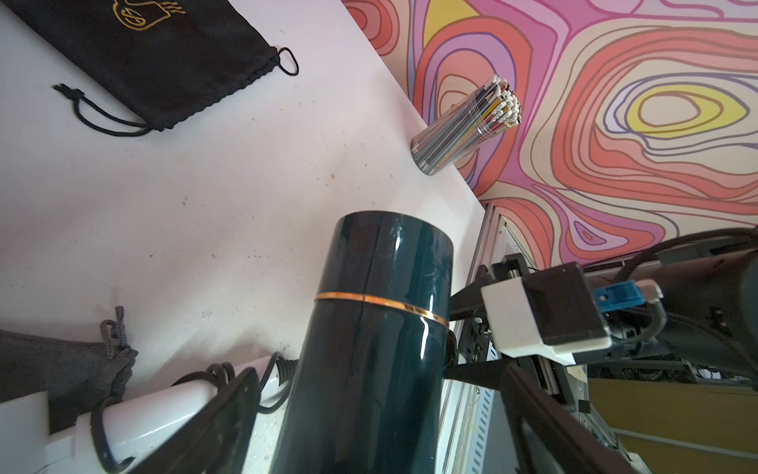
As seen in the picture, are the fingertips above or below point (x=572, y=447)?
Above.
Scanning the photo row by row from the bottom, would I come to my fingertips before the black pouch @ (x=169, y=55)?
Yes.
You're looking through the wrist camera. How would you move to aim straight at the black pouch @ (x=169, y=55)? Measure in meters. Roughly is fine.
Left: 0.22 m and up: 0.12 m.
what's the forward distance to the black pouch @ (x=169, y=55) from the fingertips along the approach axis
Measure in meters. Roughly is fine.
0.27 m.
